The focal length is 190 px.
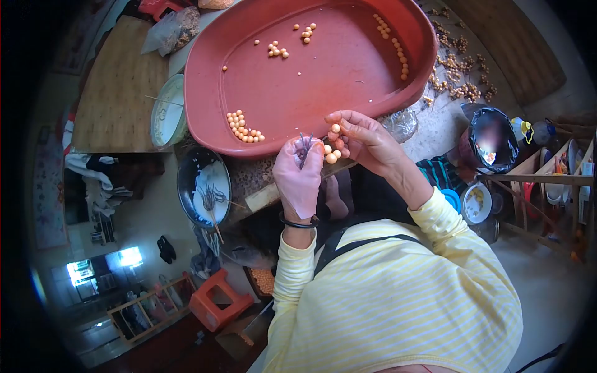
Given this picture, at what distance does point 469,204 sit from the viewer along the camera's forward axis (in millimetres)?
605

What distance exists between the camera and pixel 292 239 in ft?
0.924

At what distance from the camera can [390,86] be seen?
30.3 cm

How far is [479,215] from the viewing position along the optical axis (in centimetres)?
58.9

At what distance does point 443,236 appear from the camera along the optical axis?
0.291 meters

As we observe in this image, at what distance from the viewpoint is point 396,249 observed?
0.263 meters

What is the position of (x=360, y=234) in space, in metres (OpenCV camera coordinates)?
(0.081, 0.090, 0.350)

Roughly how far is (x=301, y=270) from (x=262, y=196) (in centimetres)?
17.8

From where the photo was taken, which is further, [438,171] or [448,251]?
[438,171]

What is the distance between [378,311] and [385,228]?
0.193 meters

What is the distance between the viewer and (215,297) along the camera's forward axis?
110.9cm

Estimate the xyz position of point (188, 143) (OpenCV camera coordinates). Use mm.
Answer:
(-345, -117, 417)

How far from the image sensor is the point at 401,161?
0.891ft

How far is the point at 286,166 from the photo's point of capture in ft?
0.841

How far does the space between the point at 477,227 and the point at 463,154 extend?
334 mm

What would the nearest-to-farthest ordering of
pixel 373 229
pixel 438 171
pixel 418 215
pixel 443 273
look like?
1. pixel 443 273
2. pixel 418 215
3. pixel 373 229
4. pixel 438 171

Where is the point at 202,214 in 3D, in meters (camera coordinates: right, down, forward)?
(-0.305, 0.073, 0.440)

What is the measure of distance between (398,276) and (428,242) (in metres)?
0.174

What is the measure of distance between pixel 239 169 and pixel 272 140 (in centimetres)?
11.1

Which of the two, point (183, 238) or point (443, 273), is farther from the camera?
point (183, 238)

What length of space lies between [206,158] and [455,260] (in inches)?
22.46

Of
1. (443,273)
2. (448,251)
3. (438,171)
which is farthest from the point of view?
(438,171)
